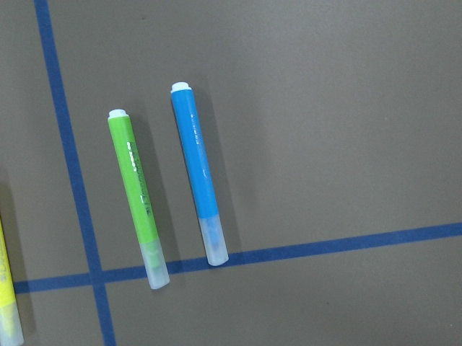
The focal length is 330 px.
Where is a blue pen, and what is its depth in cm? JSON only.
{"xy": [199, 174], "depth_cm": 24.0}
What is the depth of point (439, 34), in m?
0.238
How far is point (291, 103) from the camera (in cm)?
24.7
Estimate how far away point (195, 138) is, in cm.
23.9
